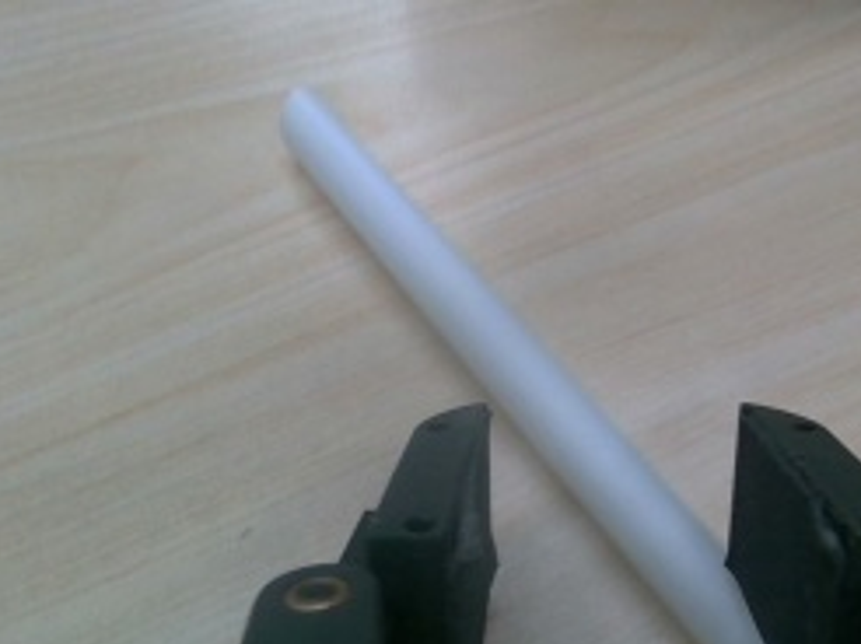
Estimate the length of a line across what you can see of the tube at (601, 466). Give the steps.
Real span ≈ 1.2 cm
Opposite edges: (573, 491), (628, 443)
Apparent span = sqrt((628 - 573)^2 + (491 - 443)^2) = 73 px
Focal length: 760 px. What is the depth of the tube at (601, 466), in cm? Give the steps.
Distance from the camera = focal length * real span / apparent span = 760 * 1.2 / 73 = 12.5 cm
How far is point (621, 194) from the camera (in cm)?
16.8
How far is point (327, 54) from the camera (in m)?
0.187
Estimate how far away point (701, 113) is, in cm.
18.3
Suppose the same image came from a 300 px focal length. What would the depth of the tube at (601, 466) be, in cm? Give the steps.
Distance from the camera = focal length * real span / apparent span = 300 * 1.2 / 73 = 4.9 cm
